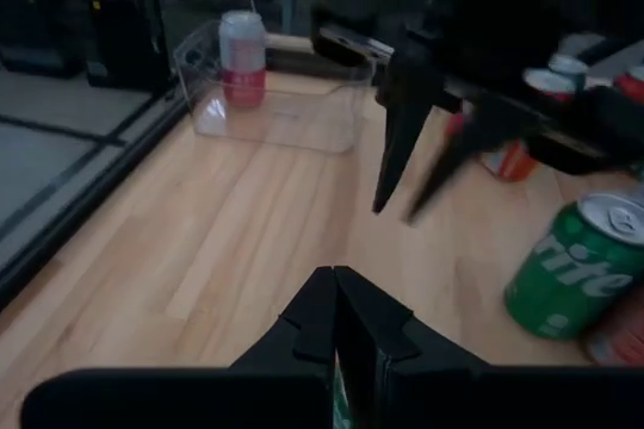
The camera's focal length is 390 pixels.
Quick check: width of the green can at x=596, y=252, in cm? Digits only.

6.6

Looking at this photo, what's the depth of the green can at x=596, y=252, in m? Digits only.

0.261

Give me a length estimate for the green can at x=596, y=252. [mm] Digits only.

127

